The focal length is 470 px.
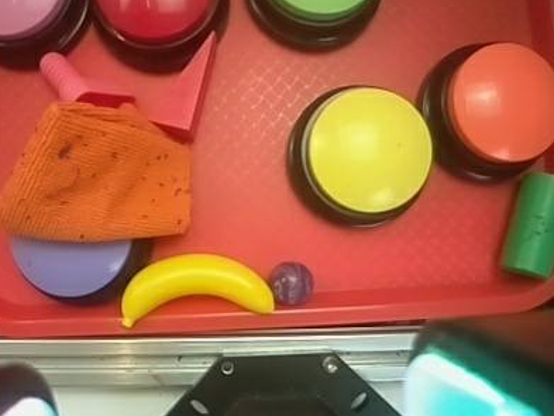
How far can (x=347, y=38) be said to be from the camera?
304mm

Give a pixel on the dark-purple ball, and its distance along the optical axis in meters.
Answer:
[293, 281], 0.270 meters

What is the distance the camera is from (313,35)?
29.4 cm

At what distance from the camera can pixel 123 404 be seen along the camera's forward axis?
273 mm

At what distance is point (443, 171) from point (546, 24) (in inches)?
4.85

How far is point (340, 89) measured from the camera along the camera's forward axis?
0.941 ft

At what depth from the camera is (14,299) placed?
10.70 inches

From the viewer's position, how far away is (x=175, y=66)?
28.7cm

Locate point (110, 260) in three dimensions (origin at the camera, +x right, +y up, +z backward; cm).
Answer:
(-9.3, -2.9, -25.5)

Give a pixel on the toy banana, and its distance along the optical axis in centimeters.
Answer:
[196, 286], 26.4 centimeters

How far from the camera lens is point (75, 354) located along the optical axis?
0.268 m

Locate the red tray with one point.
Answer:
(233, 137)

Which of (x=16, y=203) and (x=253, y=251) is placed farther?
(x=253, y=251)

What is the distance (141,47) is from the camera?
26.9 cm

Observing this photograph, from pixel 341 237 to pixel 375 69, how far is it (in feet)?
0.363

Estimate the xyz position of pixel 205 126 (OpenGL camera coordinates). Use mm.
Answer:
(-45, 52, -293)

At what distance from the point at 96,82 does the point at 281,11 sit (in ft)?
0.389

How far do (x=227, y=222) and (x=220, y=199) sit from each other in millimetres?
15
